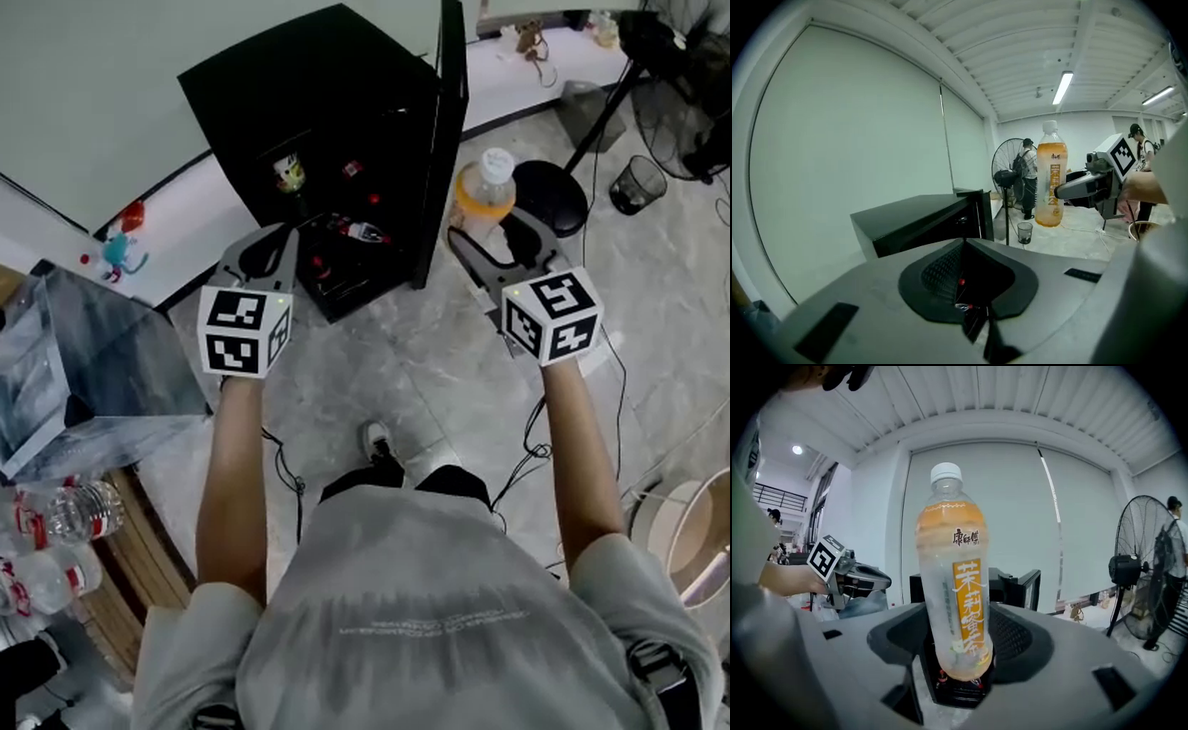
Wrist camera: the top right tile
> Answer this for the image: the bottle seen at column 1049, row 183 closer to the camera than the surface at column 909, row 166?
yep
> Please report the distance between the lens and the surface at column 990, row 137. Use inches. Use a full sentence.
In camera coordinates, the surface at column 990, row 137 has a depth of 103.5 in.
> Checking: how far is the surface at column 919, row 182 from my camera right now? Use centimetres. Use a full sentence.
The z-distance from the camera to the surface at column 919, row 182 is 100.3 cm.
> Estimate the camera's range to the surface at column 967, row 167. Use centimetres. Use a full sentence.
The surface at column 967, row 167 is at a depth of 178.3 cm.
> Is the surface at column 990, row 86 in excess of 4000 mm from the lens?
nope
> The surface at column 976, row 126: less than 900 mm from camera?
nope
